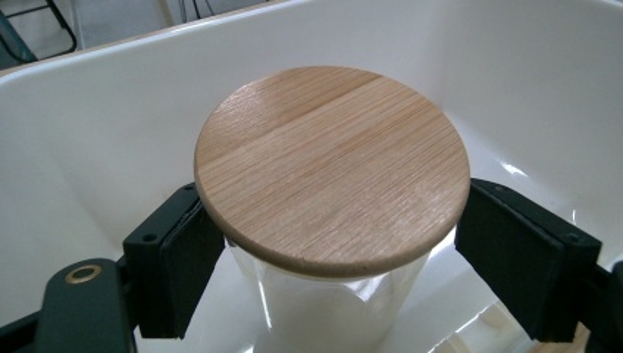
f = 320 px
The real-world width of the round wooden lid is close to 6 cm.
